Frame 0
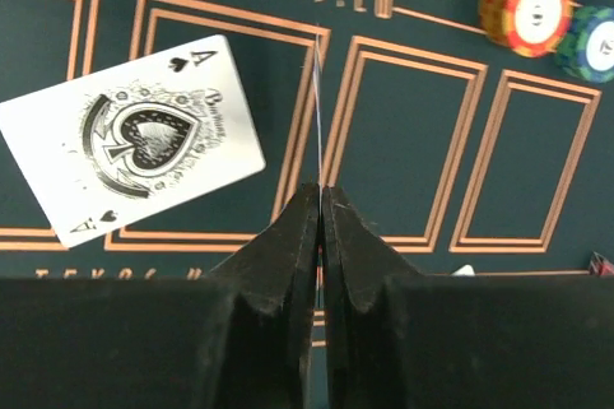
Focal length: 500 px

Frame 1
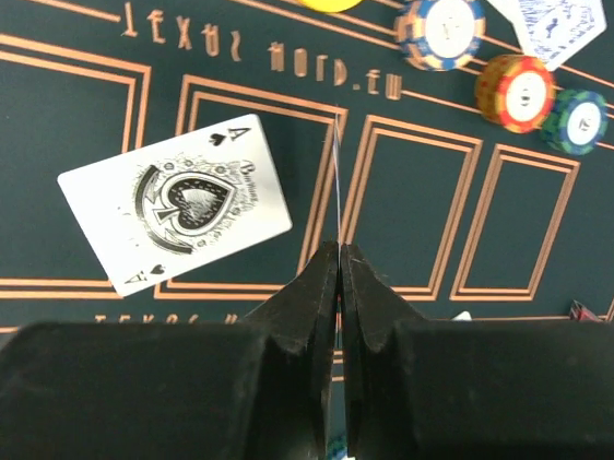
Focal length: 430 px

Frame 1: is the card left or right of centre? Left.
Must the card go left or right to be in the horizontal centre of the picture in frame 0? Right.
